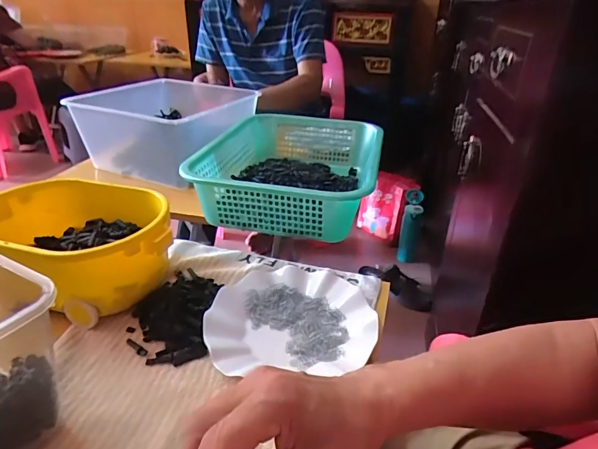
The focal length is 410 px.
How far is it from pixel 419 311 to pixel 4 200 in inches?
43.11

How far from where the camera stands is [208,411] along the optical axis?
24.7 cm

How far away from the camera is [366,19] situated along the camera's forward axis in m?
1.628

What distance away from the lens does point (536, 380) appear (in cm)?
31.3

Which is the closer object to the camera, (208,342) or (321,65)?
(208,342)

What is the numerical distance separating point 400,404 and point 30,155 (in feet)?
8.625

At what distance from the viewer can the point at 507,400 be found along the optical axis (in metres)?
0.306

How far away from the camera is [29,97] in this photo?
2.066 meters

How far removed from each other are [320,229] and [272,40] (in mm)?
941

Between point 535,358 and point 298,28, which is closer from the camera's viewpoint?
point 535,358

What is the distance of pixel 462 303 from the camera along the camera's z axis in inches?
51.93

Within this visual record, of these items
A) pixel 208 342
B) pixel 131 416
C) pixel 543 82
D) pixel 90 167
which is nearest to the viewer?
pixel 131 416

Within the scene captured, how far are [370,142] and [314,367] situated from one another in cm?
59.6

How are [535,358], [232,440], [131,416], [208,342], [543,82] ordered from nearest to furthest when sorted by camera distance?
[232,440] → [535,358] → [131,416] → [208,342] → [543,82]

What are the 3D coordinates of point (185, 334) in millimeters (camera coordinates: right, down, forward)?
(-122, 119, 444)

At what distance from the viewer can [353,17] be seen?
5.230ft

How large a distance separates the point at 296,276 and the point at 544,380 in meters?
0.289

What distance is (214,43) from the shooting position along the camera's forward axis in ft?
4.517

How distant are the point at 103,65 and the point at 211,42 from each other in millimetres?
1497

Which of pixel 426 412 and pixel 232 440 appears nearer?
pixel 232 440

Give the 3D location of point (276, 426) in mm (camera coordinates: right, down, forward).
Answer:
(-13, 110, 226)

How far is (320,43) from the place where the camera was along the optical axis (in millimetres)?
1271

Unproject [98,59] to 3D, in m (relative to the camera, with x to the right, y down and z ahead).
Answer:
(-1.175, -0.963, 2.416)
